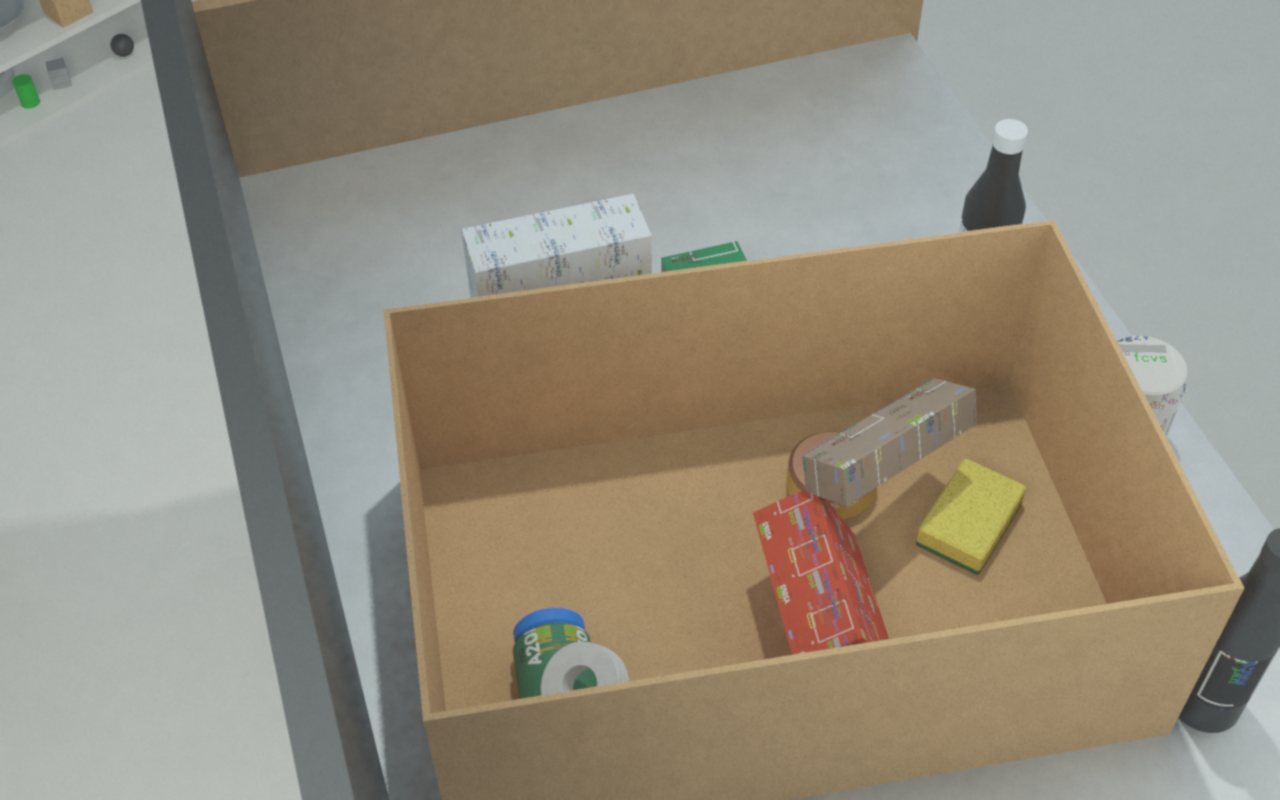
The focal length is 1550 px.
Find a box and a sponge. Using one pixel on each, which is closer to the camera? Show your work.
Box: pixel (818, 575), depth ≈ 128.2 cm
Sponge: pixel (971, 516), depth ≈ 141.2 cm
Compare the depths: 128.2 < 141.2
Closer: box
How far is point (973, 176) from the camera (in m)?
1.758
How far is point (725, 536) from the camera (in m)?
1.434
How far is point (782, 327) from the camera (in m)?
1.427
